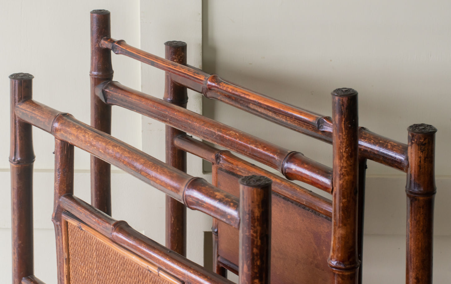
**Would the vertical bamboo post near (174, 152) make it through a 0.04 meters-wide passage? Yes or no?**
Yes

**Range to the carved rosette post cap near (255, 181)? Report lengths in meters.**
Its depth is about 0.682 meters.

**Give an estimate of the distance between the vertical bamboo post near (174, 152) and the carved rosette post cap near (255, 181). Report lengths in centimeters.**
Estimated: 40.0 centimeters.

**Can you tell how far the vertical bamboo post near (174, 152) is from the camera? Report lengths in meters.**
Its depth is about 1.069 meters.

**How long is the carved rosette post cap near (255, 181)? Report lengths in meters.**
It's about 0.029 meters long.

